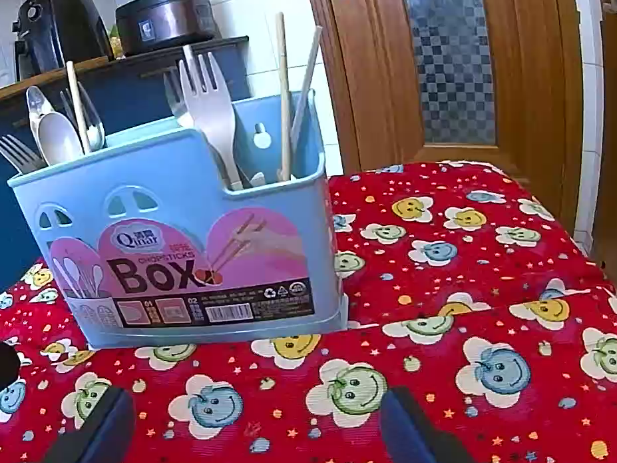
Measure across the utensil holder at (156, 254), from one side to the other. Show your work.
Physical span ≈ 14.3 cm
Opposite edges: (159, 120), (193, 343)
Apparent span = √((193 − 159)² + (343 − 120)²) = 226 px
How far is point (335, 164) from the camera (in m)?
1.434
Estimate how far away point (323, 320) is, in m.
0.232
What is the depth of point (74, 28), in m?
0.843
